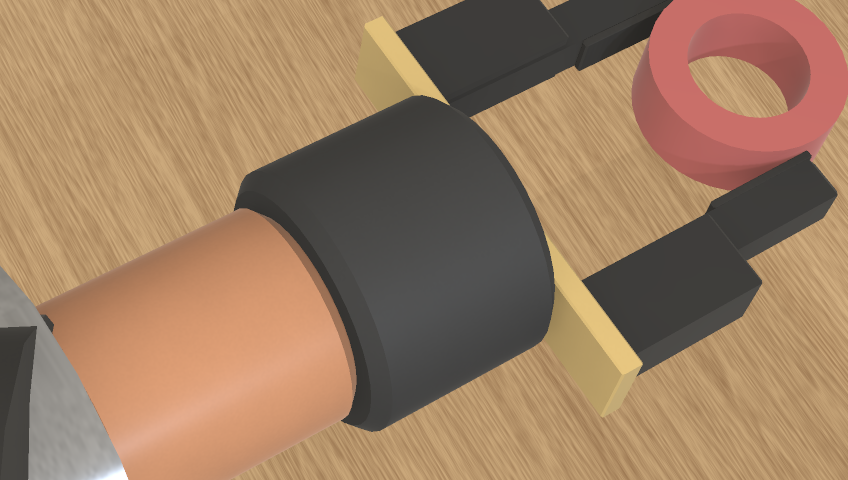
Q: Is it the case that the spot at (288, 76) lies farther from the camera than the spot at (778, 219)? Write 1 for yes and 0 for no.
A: 1
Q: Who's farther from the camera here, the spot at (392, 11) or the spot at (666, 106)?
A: the spot at (392, 11)
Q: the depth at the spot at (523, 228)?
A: around 43.4cm
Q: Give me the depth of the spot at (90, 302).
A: around 41.5cm
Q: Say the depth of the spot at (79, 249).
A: around 163.1cm
